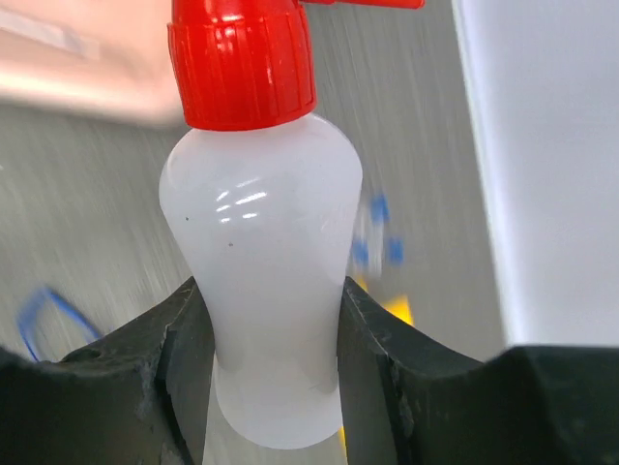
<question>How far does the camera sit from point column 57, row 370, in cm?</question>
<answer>Around 4.0 cm.</answer>
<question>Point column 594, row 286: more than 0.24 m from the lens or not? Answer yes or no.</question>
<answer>yes</answer>
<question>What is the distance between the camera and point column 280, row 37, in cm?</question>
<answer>Around 8.8 cm.</answer>
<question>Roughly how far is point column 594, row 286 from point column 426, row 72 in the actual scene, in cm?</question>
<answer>That's roughly 30.8 cm.</answer>
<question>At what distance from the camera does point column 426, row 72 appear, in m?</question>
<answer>That's 0.495 m.</answer>
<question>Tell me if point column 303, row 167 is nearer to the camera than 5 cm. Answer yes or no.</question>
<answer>no</answer>
